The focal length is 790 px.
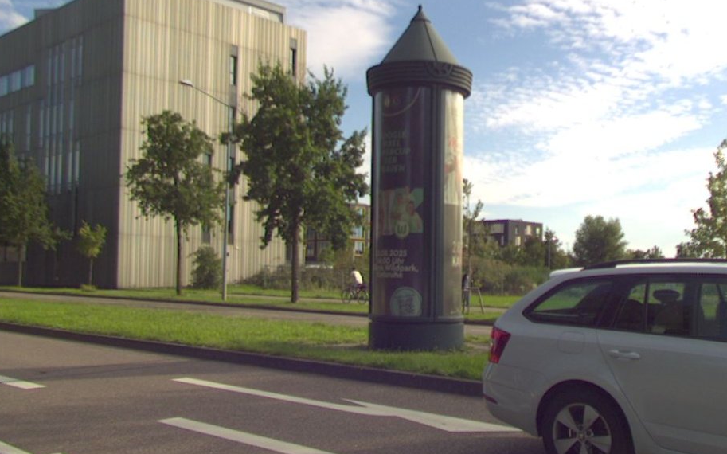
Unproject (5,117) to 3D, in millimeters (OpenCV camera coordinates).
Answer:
(-33573, -10016, 78223)

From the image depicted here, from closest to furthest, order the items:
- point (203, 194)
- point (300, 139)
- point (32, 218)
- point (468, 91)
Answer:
1. point (468, 91)
2. point (300, 139)
3. point (203, 194)
4. point (32, 218)

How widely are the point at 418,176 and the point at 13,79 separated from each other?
75.2 meters

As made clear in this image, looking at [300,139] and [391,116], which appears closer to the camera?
[391,116]

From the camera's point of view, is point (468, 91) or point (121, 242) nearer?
point (468, 91)

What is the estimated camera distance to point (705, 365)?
4.55m

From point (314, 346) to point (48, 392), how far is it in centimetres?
443

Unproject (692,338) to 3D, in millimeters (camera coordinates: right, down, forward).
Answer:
(2174, 715, 5083)

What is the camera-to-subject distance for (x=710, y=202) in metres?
21.3

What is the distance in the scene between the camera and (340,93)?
36509 mm

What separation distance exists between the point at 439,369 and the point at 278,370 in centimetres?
283

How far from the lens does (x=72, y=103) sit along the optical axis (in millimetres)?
68102

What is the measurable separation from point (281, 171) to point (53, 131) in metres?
43.9

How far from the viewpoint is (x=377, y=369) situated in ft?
32.9

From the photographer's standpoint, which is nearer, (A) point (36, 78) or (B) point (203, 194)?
(B) point (203, 194)

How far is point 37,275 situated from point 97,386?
66718 millimetres

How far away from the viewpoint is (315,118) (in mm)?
37044

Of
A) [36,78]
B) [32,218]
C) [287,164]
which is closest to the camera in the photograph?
[287,164]

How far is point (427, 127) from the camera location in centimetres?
1206

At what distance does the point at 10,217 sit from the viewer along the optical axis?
56031mm

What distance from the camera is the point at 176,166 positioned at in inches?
1629

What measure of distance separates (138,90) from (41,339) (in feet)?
163

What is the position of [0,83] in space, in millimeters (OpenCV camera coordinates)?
(-35021, -13464, 80359)
